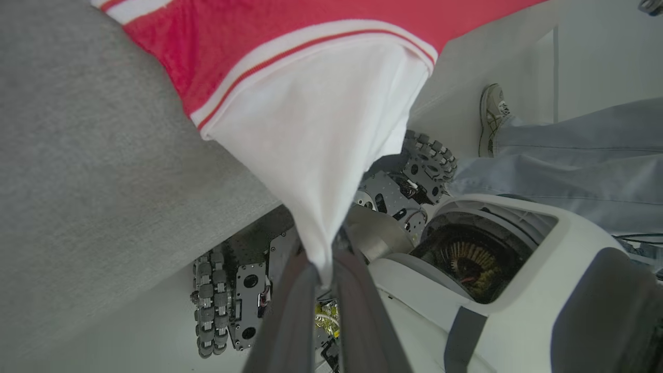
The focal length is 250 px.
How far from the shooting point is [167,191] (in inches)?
6.81

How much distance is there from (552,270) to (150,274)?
0.316 metres

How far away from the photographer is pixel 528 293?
0.612 ft

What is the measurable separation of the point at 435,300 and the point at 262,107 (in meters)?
0.191

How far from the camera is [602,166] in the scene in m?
0.523

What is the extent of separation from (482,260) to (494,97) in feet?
2.720

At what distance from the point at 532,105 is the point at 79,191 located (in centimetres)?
134.9

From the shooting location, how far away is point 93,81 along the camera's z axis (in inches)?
5.34

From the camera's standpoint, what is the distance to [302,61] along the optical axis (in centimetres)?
13.9

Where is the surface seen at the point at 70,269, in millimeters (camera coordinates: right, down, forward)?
(-167, 46, 153)

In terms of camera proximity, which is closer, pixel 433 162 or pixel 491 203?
pixel 491 203

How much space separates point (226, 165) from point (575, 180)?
0.729 meters

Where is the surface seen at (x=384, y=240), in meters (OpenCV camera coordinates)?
(0.085, 0.071, 0.411)

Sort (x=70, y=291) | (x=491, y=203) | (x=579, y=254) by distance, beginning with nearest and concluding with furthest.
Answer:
(x=70, y=291), (x=579, y=254), (x=491, y=203)

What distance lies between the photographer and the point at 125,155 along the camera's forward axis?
15.4cm

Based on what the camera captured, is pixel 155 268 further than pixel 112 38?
Yes

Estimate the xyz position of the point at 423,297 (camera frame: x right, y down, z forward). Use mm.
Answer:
(76, 83, 208)

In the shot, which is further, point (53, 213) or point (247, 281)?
point (247, 281)

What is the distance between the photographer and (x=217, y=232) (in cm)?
20.6

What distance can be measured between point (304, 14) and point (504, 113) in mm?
998

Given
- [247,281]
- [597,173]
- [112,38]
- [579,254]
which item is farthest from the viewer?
[597,173]

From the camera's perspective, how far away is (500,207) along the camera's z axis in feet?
0.966

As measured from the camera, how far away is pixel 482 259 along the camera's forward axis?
0.989 ft
